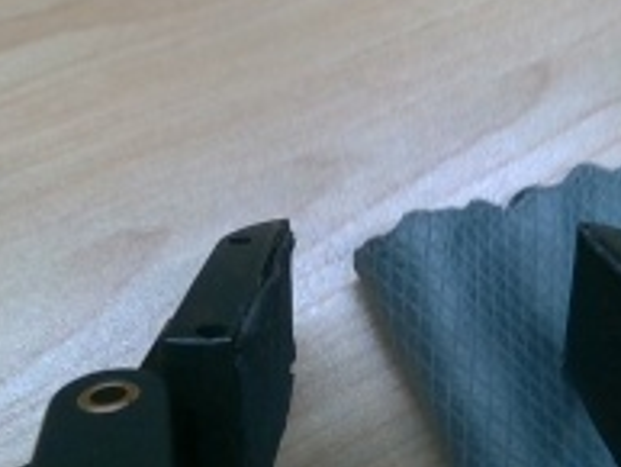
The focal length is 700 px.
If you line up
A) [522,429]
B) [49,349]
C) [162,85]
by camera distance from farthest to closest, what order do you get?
[162,85] → [49,349] → [522,429]

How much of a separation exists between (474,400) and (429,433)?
1.1 centimetres

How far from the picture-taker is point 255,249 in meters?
0.091

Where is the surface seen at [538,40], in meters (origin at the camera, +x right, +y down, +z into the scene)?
(0.048, -0.041, 0.144)

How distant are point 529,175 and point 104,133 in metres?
0.081

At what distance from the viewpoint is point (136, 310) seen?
12.1cm

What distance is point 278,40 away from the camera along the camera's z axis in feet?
0.475

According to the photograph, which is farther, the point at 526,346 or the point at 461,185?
the point at 461,185

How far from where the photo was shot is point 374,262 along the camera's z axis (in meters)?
0.118

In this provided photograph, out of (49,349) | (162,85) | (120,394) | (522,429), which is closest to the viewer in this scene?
(120,394)

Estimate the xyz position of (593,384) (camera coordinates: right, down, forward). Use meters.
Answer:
(0.036, 0.019, 0.087)

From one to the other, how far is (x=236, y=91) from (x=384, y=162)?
0.033 m

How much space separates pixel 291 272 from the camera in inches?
4.55

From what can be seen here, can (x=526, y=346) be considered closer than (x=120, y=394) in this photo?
No

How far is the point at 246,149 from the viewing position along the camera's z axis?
13.4 cm

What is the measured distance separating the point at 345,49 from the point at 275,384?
0.266ft

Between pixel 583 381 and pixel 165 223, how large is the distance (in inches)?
2.98

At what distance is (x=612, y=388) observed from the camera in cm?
8.2

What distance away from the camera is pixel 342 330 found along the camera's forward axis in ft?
0.390

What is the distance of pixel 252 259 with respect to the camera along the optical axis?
8.8 centimetres

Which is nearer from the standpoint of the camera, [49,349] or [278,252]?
[278,252]

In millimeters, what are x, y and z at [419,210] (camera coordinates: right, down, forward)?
(19, -4, 122)

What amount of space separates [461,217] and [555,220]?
1.5 cm
